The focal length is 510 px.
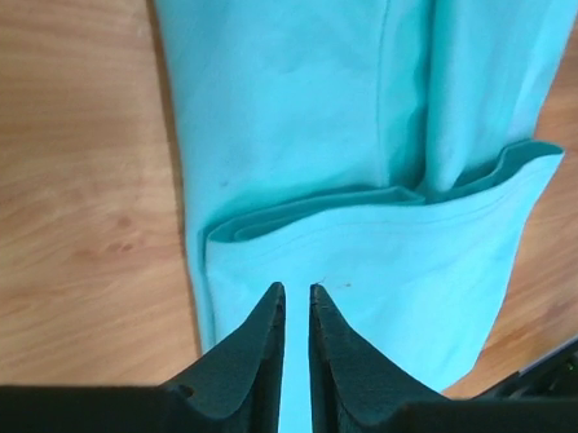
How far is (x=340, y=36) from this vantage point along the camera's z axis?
19.0 cm

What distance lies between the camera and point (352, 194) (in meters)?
0.23

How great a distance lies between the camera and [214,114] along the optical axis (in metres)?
0.18

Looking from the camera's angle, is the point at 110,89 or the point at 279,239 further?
the point at 279,239

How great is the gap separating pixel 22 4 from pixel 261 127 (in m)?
0.09

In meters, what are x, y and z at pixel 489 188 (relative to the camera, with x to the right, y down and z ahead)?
(0.106, -0.015, 0.266)

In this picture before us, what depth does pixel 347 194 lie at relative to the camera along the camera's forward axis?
9.12 inches

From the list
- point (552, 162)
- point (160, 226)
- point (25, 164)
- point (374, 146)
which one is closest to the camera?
point (25, 164)

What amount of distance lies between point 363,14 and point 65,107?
0.11 meters

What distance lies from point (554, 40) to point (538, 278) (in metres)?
0.23

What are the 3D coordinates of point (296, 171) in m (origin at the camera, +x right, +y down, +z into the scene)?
(0.003, -0.019, 0.210)

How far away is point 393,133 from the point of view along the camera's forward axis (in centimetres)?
23.5

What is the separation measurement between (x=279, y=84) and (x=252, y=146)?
2.5 cm

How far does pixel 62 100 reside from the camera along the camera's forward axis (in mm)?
160

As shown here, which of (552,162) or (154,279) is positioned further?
(552,162)

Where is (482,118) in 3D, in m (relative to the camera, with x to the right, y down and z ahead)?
(0.097, -0.049, 0.250)

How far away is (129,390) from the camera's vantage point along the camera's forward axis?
0.110 feet

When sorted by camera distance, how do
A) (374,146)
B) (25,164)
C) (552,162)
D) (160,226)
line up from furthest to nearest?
1. (552,162)
2. (374,146)
3. (160,226)
4. (25,164)

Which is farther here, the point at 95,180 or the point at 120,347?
the point at 120,347

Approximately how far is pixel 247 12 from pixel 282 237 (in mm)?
89

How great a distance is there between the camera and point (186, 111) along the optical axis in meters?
0.18

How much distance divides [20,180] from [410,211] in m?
0.17

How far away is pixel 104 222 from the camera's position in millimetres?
187
